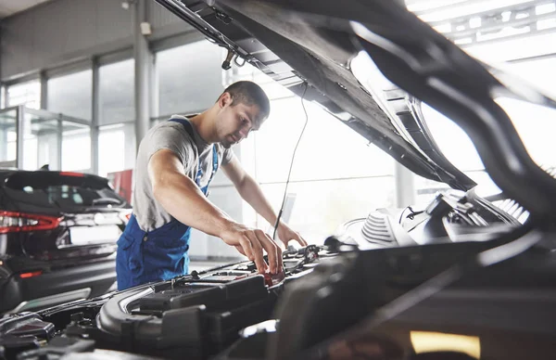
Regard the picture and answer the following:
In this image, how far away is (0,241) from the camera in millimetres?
2402

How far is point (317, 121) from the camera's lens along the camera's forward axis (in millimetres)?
5391

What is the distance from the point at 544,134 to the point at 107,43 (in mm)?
7510

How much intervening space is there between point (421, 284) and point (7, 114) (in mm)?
7871

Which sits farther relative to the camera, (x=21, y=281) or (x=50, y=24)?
(x=50, y=24)

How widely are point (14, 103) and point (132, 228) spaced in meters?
8.88

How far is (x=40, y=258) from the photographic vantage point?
8.24 feet

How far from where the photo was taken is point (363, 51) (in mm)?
721

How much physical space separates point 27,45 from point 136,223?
824cm

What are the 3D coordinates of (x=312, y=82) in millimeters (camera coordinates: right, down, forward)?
(112, -316, 1254)

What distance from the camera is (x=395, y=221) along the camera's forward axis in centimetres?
141

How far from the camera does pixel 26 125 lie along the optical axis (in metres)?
6.75

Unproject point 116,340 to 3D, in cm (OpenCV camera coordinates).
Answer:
(-31, 31, 75)

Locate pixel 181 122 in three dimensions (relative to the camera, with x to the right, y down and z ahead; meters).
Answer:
(-0.47, -0.28, 1.86)

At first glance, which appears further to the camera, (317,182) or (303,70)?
(317,182)

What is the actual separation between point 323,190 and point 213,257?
2052 mm

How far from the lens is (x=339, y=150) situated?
5.46 meters

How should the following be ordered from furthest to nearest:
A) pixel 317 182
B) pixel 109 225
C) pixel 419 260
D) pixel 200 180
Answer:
pixel 317 182 → pixel 109 225 → pixel 200 180 → pixel 419 260

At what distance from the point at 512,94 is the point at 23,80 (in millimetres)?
10071

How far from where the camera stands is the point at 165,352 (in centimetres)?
67

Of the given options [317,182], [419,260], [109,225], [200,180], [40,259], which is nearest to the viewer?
[419,260]

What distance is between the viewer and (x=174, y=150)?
1.59 metres

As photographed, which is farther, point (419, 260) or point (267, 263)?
point (267, 263)
